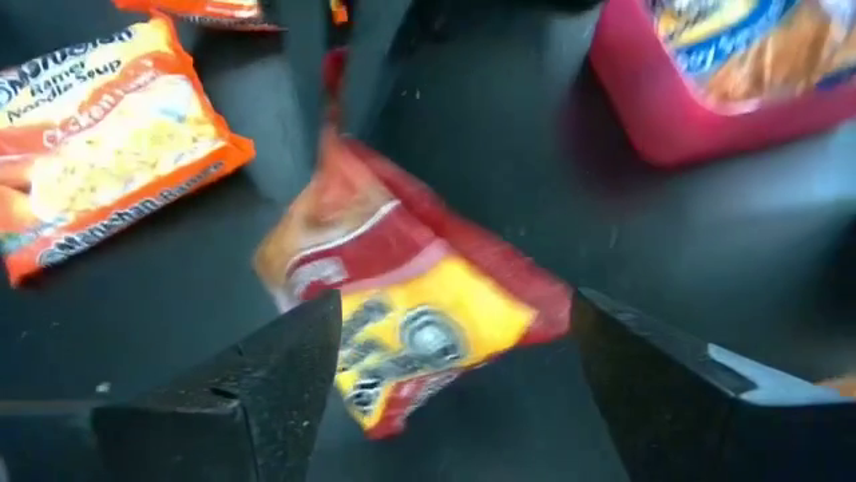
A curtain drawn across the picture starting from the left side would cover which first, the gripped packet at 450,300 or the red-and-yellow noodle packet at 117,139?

The red-and-yellow noodle packet.

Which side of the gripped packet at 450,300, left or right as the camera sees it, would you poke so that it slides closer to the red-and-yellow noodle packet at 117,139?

Right.

